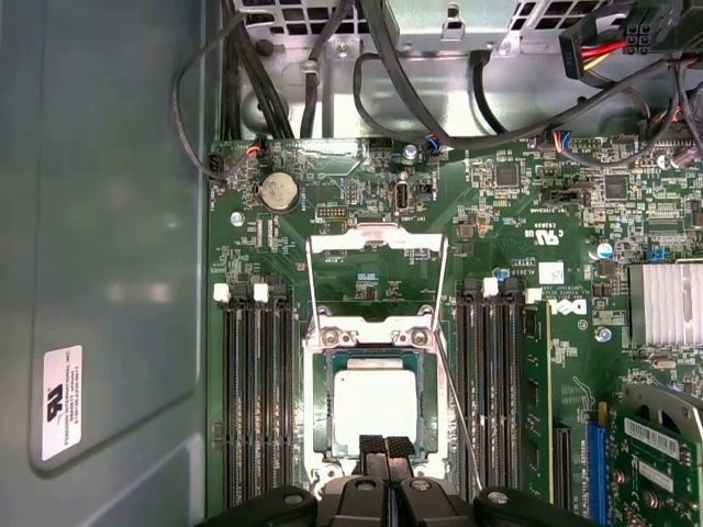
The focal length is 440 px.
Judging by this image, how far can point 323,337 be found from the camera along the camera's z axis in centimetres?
22.8

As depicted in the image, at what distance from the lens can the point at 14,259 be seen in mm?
109

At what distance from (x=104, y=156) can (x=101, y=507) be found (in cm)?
12.0

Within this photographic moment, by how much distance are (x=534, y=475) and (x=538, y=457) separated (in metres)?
0.012

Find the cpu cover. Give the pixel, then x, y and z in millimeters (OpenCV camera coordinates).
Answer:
(378, 236), at (14, -17, 230)

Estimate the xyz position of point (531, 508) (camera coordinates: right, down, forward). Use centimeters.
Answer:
(3.8, 5.1, 9.1)

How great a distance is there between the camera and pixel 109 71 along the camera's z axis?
152 mm

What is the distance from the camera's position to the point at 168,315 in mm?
197

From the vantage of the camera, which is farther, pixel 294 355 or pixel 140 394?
pixel 294 355

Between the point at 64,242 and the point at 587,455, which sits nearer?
the point at 64,242

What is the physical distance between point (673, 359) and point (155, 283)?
25.9 centimetres

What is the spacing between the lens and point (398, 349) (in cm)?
22.7

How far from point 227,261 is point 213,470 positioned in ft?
0.368

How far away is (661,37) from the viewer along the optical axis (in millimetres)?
152

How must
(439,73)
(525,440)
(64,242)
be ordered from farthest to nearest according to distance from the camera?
(439,73), (525,440), (64,242)

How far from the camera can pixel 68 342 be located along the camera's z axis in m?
0.129

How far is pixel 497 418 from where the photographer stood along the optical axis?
0.225 metres

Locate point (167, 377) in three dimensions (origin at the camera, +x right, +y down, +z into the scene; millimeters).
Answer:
(-83, 48, 194)
